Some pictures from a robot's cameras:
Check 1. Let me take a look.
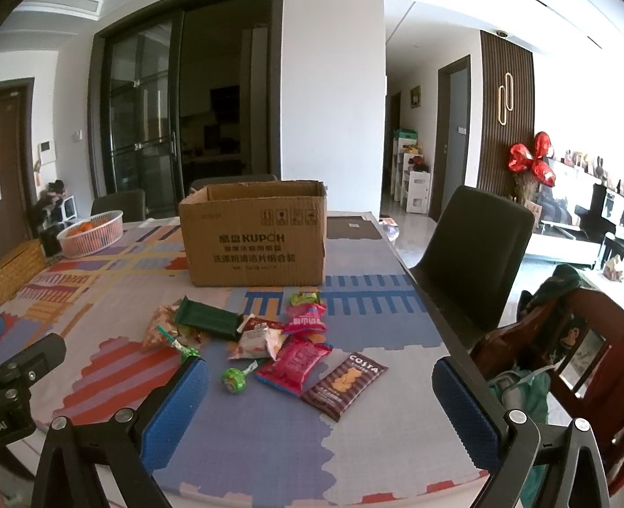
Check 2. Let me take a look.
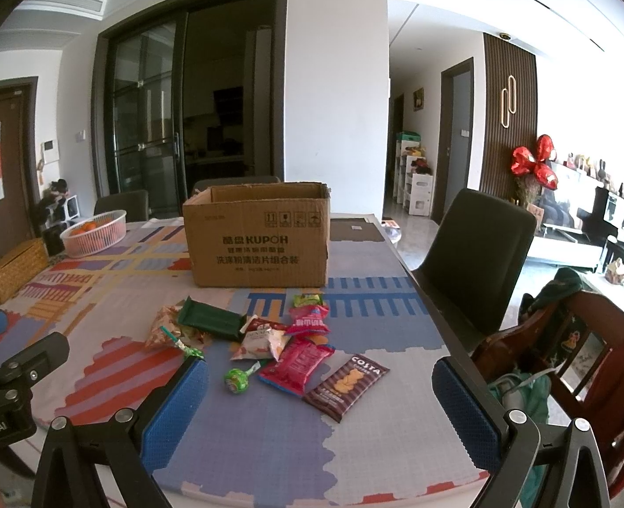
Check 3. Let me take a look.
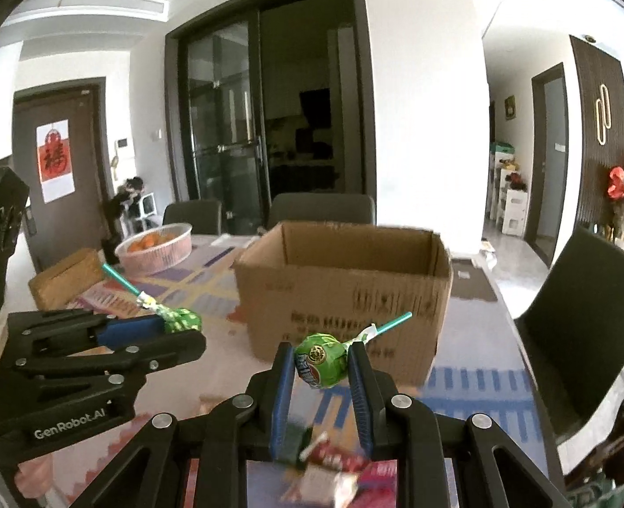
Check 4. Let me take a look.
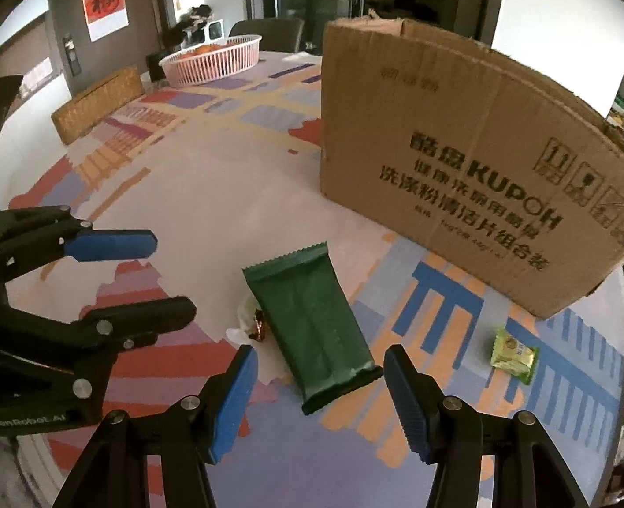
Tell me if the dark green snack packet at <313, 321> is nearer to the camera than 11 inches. yes
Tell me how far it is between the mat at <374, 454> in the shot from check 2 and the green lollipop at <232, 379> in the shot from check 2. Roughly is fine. I'd say 6 inches.
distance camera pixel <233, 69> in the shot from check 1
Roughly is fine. Pixel <233, 69> in the shot from check 1 sits about 58 inches away.
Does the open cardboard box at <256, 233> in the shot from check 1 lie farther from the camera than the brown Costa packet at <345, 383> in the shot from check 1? yes
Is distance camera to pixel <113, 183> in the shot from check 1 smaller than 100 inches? yes
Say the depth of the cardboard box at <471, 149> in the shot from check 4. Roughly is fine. About 5 inches.
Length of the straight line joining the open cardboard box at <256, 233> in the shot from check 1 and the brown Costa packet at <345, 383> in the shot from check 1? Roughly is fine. I'd say 10 inches.
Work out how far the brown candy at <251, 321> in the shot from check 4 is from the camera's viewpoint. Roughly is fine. Its depth is about 6 inches.
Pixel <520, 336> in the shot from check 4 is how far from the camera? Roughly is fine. 6 inches or so.
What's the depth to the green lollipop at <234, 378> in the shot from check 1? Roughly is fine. 9 inches from the camera.
